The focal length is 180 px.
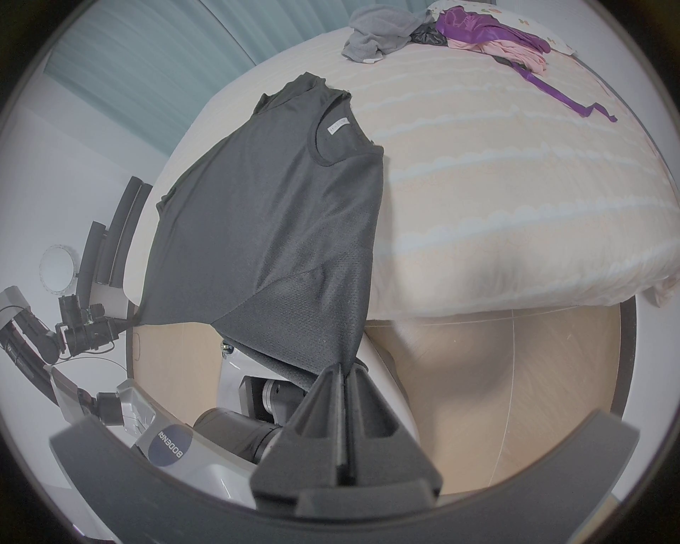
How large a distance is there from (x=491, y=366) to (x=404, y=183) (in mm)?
555

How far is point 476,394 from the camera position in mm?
389

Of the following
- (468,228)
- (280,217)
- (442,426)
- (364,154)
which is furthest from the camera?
(442,426)

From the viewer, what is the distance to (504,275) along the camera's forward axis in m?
0.125

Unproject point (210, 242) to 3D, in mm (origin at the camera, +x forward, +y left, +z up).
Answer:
(245, 200, 45)

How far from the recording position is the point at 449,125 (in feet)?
0.537

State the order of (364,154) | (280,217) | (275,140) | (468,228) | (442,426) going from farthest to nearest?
1. (442,426)
2. (275,140)
3. (280,217)
4. (364,154)
5. (468,228)

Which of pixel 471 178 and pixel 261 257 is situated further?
pixel 261 257

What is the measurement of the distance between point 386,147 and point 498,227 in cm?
14.8

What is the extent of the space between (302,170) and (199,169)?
0.320 meters

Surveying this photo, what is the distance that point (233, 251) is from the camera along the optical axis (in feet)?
0.722

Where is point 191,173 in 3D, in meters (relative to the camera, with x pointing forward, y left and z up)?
(0.338, 0.363, 0.239)

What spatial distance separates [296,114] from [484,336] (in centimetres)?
68.3

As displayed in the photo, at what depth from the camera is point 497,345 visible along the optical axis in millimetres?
396

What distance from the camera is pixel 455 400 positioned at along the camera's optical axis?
1.331 ft

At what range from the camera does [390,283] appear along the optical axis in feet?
0.516

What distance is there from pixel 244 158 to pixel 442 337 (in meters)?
0.623

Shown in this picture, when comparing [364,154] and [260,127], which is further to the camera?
[260,127]

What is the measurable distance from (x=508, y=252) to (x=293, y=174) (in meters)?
0.241

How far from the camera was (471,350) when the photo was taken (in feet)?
1.386

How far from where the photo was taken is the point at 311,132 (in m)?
0.218

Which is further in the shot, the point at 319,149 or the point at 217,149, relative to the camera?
the point at 217,149

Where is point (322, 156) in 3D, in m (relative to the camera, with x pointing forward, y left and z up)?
(0.196, 0.020, 0.137)
